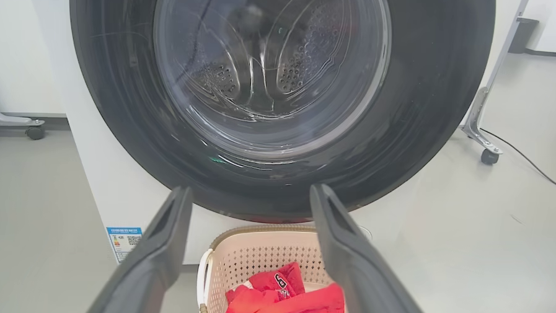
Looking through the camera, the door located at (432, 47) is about 0.356 m away.
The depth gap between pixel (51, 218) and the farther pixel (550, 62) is 1.933 m.
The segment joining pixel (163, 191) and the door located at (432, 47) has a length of 0.427 m.
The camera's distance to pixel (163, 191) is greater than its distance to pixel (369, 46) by 0.084 m.
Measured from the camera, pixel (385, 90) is 0.406 m away.
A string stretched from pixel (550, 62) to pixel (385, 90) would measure 3.131 m.
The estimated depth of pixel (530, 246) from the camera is 0.775 m.
